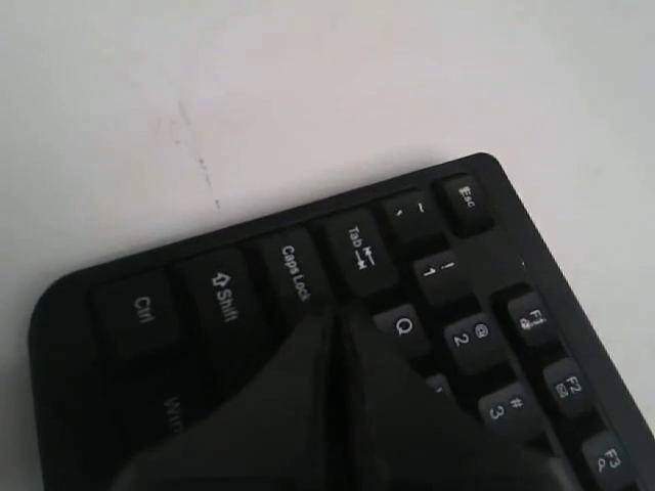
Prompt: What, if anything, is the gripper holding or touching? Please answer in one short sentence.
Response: The gripper does not appear to be holding anything, although the dark area at the bottom of the view makes contact difficult to judge.

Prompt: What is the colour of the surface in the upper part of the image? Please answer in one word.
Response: White

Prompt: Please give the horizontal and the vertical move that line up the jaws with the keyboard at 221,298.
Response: left: 2.7 centimeters, up: 1.4 centimeters

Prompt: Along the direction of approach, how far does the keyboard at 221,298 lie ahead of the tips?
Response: 0.9 centimeters

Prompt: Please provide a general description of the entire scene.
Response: A black keyboard with white lettering lies at an angle on a pale surface that bears a few faint marks. Only part of the keyboard is in view, including keys such as Esc, Tab, Caps Lock, Shift and Ctrl. A dark, indistinct shape obscures the lower centre of the image.

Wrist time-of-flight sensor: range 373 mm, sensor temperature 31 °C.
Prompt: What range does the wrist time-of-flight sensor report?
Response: It reports 373 mm.

